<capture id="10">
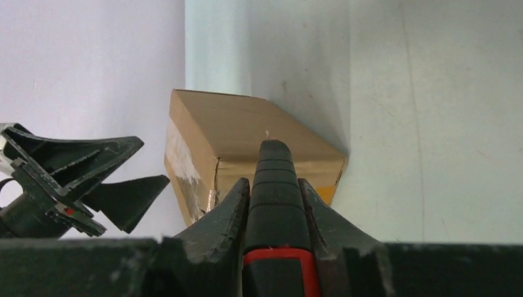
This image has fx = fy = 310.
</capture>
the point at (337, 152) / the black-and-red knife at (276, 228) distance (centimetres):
19.3
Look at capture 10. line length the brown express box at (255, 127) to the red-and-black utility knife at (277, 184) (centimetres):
17.2
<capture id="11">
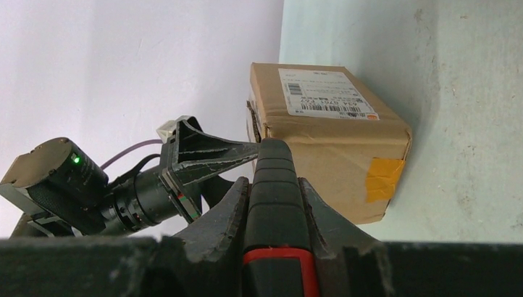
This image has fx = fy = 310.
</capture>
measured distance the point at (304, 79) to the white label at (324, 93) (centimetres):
3.9
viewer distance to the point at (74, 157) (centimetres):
28.3
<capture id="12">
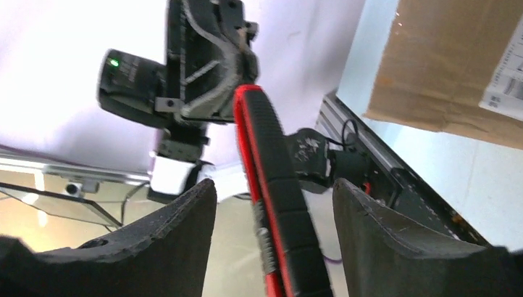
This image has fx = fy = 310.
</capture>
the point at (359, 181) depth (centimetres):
48.3
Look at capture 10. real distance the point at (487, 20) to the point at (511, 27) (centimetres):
1.4
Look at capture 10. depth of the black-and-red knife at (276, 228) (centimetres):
8.8
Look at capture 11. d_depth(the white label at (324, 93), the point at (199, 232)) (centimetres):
19.9
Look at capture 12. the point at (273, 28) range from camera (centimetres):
69.3
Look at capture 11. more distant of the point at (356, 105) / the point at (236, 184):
point at (356, 105)
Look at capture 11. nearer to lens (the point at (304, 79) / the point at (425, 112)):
point at (425, 112)
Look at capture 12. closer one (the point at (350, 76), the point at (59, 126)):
point at (350, 76)
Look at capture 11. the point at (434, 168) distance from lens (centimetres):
24.0
